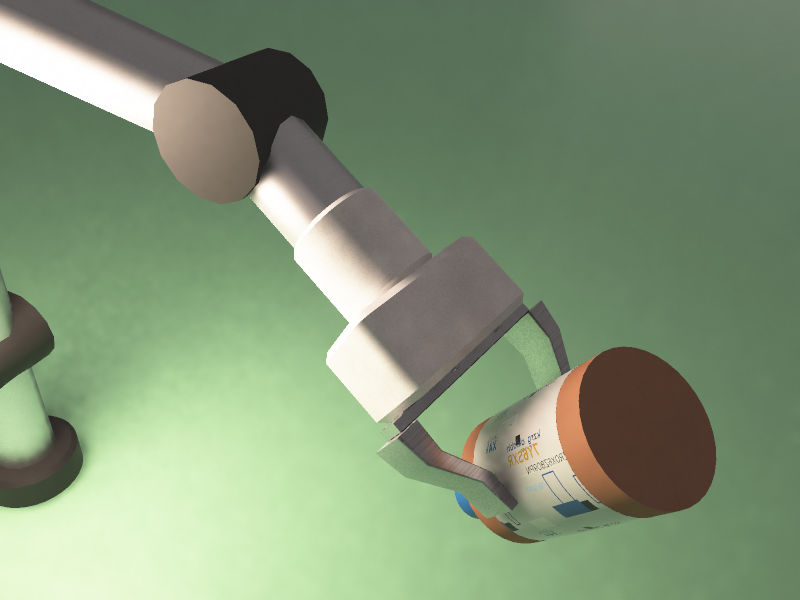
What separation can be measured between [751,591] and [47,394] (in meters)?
0.702

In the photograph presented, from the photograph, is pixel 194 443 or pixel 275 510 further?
pixel 194 443

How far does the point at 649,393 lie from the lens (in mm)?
251

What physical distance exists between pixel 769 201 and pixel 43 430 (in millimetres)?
1293

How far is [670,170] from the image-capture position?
4.274 ft

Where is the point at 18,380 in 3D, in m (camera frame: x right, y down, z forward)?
(-0.298, 0.063, 0.483)

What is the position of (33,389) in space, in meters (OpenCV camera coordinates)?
(-0.298, 0.073, 0.504)

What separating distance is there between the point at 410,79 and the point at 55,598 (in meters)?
1.397

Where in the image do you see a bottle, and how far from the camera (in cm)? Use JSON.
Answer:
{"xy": [596, 449], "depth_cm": 22.9}

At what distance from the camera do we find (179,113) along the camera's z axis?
29.6 centimetres

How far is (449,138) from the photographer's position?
1.306 m

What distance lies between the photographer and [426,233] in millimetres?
984

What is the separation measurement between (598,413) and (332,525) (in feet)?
1.257

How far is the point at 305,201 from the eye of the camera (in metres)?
0.296

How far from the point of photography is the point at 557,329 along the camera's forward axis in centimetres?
32.6

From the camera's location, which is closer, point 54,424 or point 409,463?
point 409,463

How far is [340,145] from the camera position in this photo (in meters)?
1.215

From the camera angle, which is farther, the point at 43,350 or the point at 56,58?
the point at 43,350
